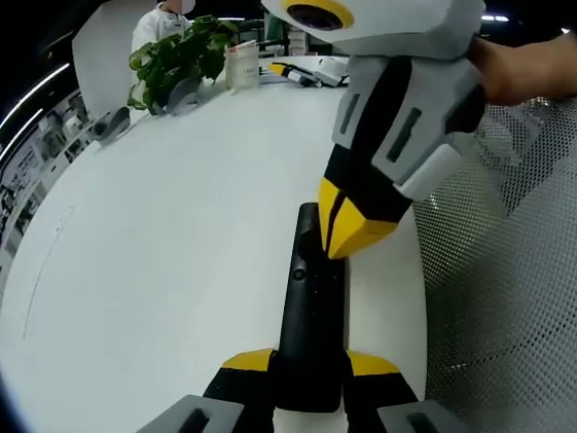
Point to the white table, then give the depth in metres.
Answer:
(156, 247), 0.187 metres

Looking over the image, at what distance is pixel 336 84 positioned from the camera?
0.449 metres

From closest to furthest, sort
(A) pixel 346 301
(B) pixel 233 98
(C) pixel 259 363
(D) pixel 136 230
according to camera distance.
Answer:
(C) pixel 259 363 < (A) pixel 346 301 < (D) pixel 136 230 < (B) pixel 233 98

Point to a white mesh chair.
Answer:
[528, 287]

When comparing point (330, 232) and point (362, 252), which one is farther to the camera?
point (362, 252)

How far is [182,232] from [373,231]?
17.3 centimetres

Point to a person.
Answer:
(156, 25)

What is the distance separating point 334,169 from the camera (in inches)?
5.02

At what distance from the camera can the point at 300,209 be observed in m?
0.185

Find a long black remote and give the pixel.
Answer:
[311,318]

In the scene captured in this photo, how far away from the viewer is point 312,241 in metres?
0.156

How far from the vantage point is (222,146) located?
0.957 ft

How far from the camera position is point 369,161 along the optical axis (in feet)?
0.340

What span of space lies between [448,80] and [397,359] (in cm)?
15.3

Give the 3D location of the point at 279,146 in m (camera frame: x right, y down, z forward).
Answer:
(-0.013, -0.091, 0.273)

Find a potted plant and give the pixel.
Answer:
[182,56]

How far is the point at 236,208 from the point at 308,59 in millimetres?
930

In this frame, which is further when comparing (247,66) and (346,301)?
(247,66)

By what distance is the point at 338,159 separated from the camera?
125 millimetres

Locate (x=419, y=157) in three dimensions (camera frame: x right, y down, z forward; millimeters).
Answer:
(49, -24, 71)

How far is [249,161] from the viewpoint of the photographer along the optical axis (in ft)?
0.840

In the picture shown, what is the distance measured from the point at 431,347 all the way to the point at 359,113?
0.168 metres
